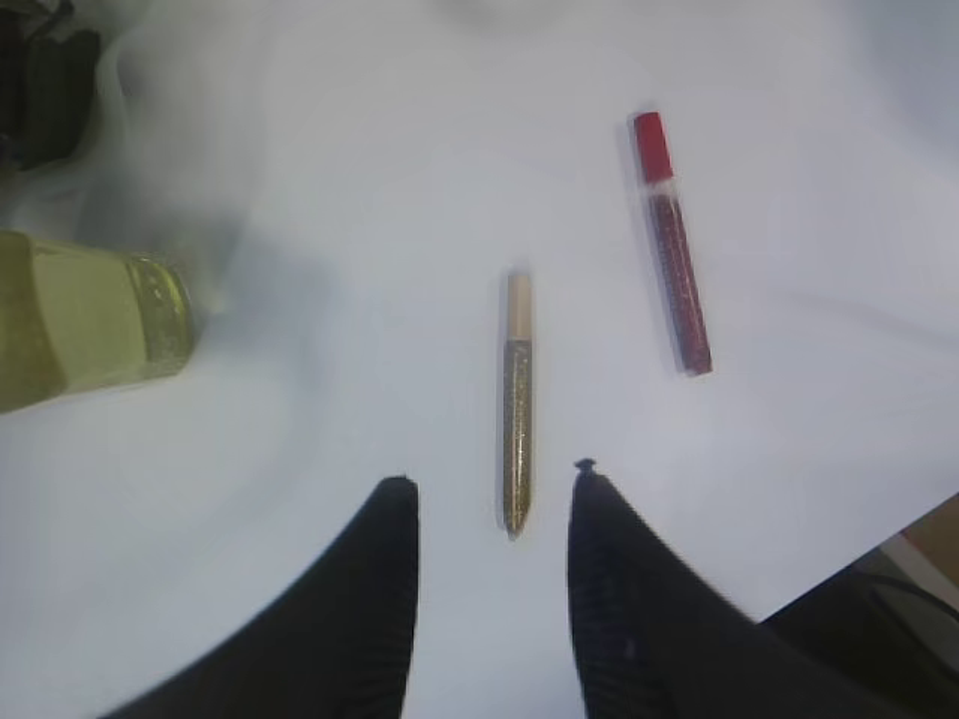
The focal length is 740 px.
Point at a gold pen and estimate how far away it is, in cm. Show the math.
Pixel: (517, 355)
Endpoints: (516, 274), (516, 537)
Size in the image = 537 - 274 = 263 px
True size ≈ 12.7 cm
Distance = focal length * true size / size in the image = 740 * 12.7 / 263 = 35.7 cm
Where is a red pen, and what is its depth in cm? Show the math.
Pixel: (651, 138)
Endpoints: (645, 115), (699, 373)
Size in the image = sqrt((699 - 645)^2 + (373 - 115)^2) = 264 px
True size ≈ 12.9 cm
Distance = focal length * true size / size in the image = 740 * 12.9 / 264 = 36.2 cm
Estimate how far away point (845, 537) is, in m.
0.380
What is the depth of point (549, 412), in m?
0.371
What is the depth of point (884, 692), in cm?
54.1
